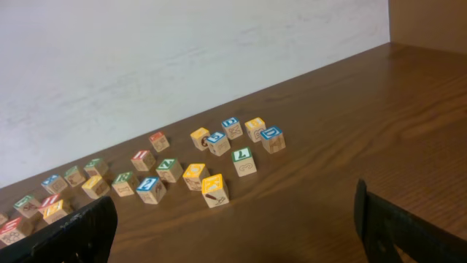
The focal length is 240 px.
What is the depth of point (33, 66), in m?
0.511
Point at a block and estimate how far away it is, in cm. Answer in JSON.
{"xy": [214, 192], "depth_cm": 32.1}
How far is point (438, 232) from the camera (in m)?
0.061
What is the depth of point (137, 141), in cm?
59.8
